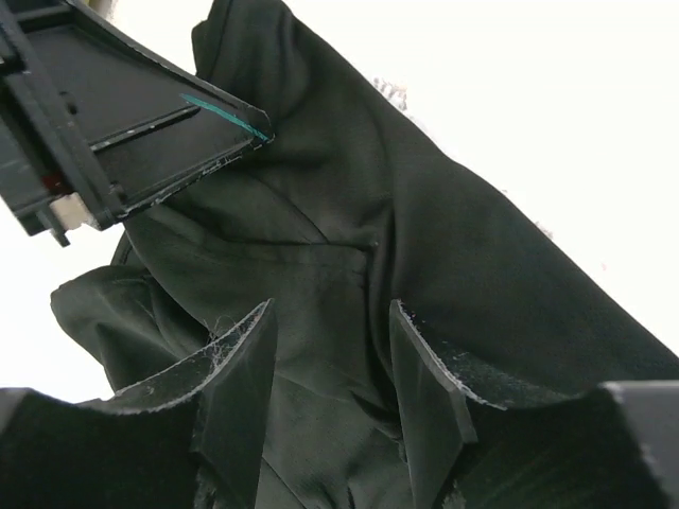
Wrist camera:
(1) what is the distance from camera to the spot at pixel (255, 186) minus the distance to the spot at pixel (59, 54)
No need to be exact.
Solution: roughly 68 mm
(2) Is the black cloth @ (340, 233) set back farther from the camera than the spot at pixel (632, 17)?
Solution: yes
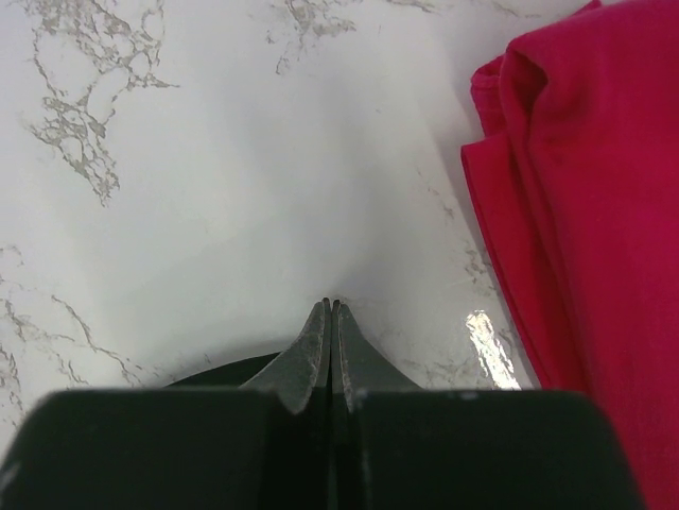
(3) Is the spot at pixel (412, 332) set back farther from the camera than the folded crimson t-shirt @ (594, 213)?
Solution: yes
